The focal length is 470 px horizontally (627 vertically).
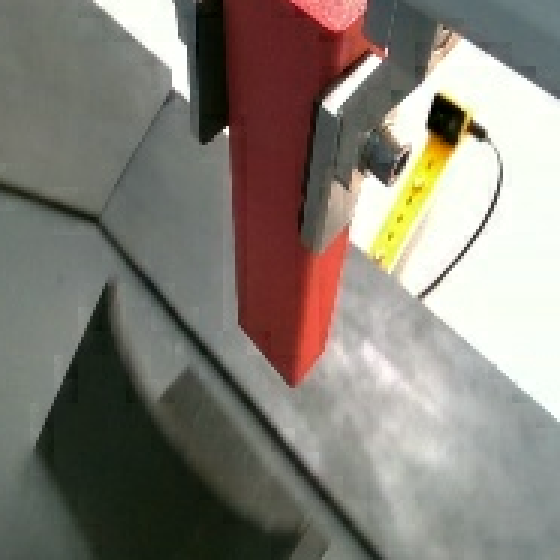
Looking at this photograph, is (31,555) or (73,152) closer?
(31,555)

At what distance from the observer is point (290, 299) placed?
178 mm

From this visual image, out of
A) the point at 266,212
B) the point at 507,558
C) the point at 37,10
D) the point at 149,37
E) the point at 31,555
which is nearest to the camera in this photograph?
the point at 266,212

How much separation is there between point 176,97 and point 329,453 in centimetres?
43.3

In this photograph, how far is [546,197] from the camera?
56.9cm

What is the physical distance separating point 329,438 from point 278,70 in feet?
1.077

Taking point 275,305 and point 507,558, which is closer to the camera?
point 275,305

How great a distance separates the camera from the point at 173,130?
0.608m

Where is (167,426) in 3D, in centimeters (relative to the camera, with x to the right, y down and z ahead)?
(-4.7, 4.6, 19.5)

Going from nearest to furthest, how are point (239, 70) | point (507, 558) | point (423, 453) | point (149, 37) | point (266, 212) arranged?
point (239, 70)
point (266, 212)
point (507, 558)
point (423, 453)
point (149, 37)

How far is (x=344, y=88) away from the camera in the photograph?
0.344ft

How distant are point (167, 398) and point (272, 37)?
8.63 inches

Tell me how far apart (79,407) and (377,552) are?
258 mm

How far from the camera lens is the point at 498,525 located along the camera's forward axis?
0.394 metres

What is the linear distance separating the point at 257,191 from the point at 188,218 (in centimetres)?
38.8

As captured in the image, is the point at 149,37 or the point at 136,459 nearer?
the point at 136,459

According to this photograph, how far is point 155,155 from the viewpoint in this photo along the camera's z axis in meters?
0.582

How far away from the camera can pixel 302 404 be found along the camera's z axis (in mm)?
427

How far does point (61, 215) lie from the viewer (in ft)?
1.555

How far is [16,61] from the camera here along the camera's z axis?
0.431 meters

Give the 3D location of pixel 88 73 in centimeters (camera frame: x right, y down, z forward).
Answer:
(-21.9, -17.8, 51.8)

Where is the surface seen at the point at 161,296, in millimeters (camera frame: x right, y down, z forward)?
(-123, 13, 478)

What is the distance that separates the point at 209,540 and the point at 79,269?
287mm
